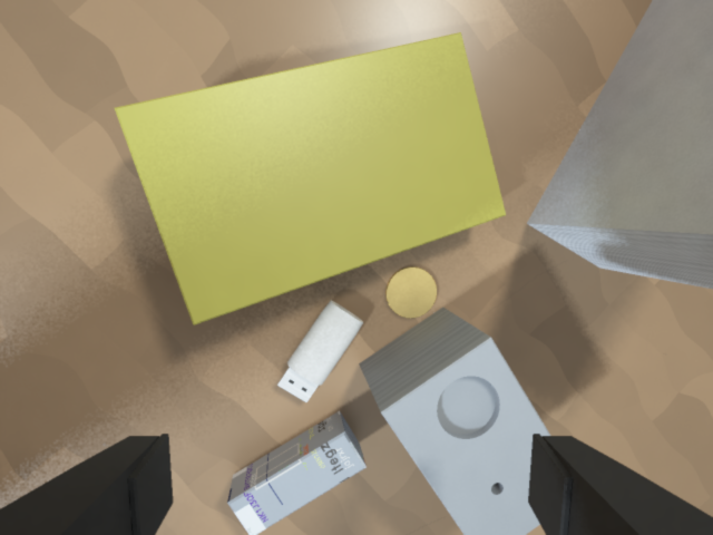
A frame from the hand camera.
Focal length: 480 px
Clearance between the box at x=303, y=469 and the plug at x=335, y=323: 13 mm
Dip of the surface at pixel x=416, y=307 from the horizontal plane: 0 deg
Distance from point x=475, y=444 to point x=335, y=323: 67 mm
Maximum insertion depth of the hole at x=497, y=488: 4 mm
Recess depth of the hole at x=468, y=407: 3 mm
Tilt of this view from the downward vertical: 11 deg
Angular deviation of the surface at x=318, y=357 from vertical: 90 deg
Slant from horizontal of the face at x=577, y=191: 90 deg
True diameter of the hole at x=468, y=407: 22 mm
